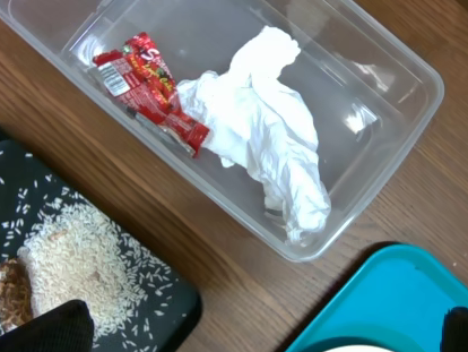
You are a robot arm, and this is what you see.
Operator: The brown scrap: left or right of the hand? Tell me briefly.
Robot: Left for the brown scrap.
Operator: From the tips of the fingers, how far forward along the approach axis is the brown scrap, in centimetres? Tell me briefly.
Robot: Around 18.0 centimetres to go.
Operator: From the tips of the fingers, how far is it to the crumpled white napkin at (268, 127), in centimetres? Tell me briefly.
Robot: 24.3 centimetres in a straight line.
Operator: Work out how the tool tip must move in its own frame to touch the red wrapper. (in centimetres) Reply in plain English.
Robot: To get to the red wrapper: 11.4 centimetres to the left, 1.2 centimetres up and 28.9 centimetres forward.
